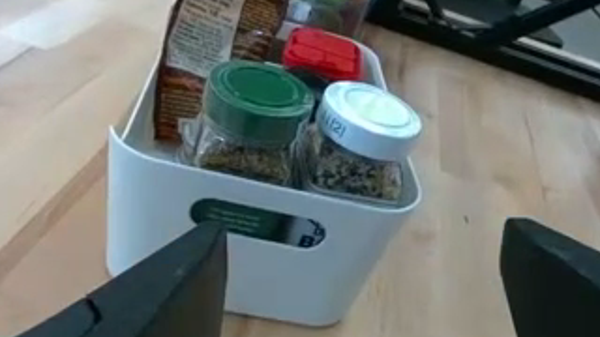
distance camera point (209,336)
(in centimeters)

9.4 cm

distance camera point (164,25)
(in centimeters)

54.7 cm

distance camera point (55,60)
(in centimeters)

44.0 cm

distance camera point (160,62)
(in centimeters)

35.7 cm

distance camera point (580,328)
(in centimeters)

8.2 cm

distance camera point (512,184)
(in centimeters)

48.1 cm

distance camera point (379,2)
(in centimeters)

71.1 cm

